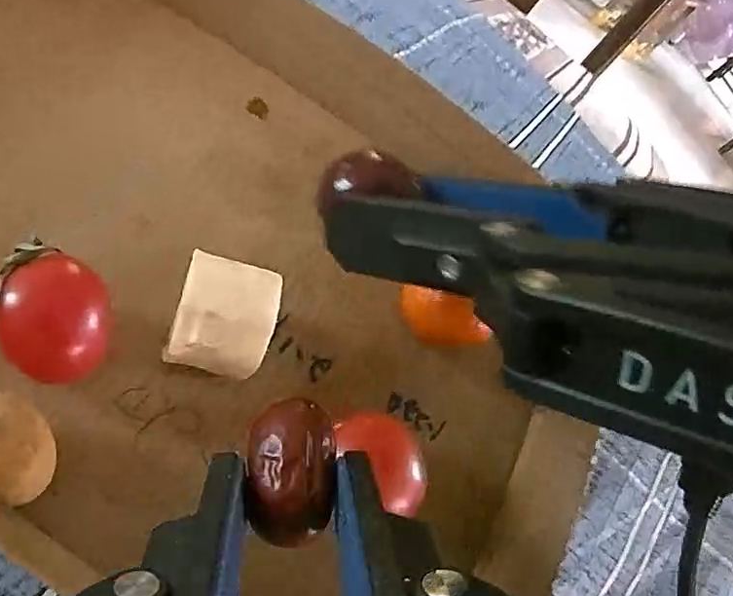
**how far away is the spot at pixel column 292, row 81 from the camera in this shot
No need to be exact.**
10 in.

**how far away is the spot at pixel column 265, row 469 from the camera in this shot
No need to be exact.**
4 in.

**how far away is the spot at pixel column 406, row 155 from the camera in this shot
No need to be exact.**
10 in.

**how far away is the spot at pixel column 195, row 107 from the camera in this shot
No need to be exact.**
8 in.

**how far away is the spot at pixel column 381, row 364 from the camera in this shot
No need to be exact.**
8 in.

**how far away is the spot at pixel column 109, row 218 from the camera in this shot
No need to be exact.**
7 in.

